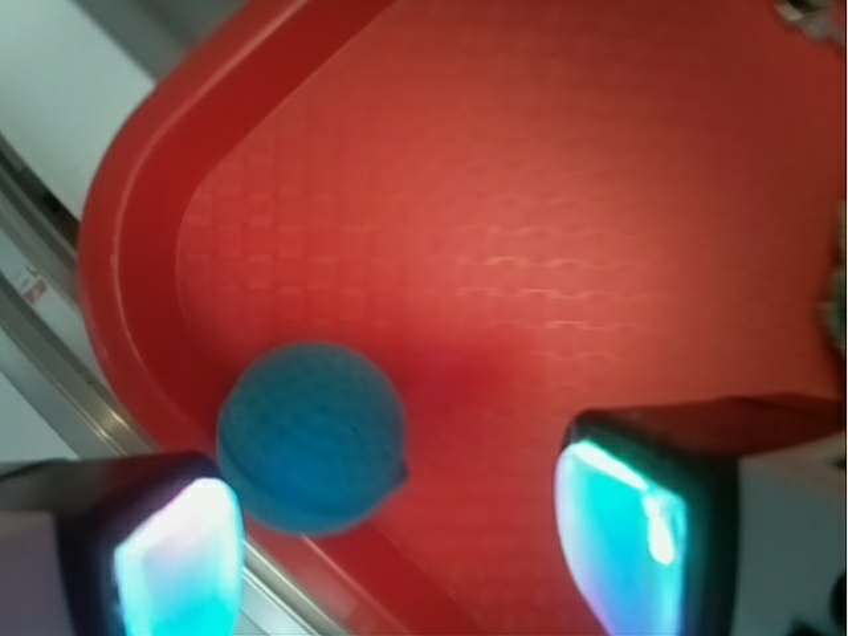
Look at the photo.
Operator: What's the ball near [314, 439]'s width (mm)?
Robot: I'd estimate 36 millimeters.
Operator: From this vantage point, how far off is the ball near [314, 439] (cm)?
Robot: Looks like 7.8 centimeters.
